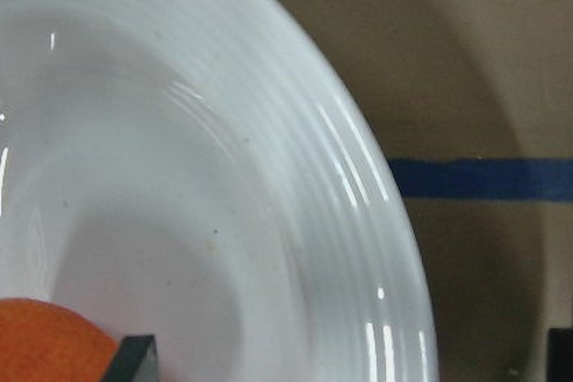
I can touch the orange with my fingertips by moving 0.09 metres left, 0.01 metres down and 0.01 metres forward.
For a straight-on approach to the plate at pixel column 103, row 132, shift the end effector 0.07 metres left and 0.05 metres up.
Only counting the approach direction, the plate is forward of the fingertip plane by 0.04 metres.
